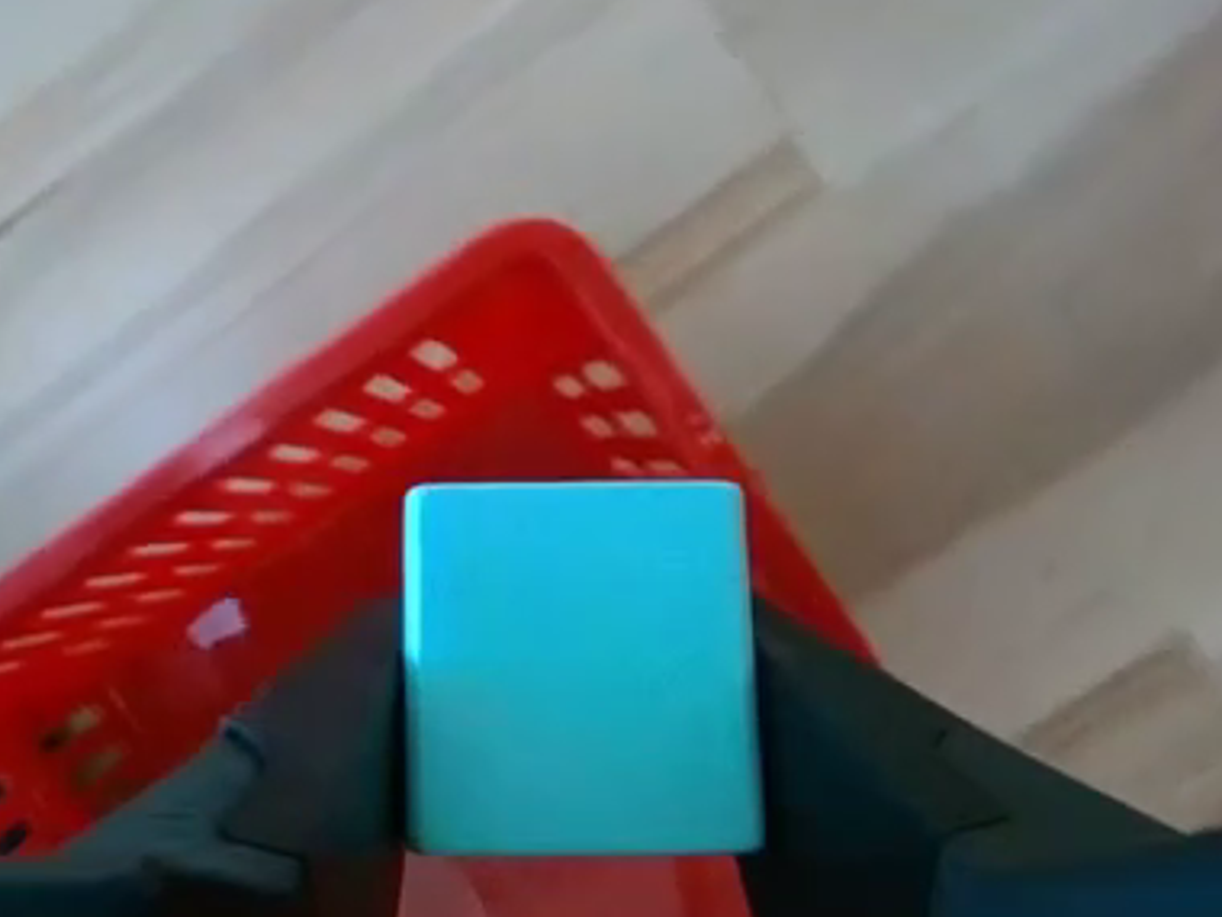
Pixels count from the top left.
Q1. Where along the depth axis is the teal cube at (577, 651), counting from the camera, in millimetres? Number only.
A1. 86

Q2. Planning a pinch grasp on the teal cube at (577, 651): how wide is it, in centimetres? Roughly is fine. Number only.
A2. 3

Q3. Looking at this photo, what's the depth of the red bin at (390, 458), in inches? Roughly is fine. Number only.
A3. 7

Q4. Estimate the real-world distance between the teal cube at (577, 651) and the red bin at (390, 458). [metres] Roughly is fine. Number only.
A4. 0.08

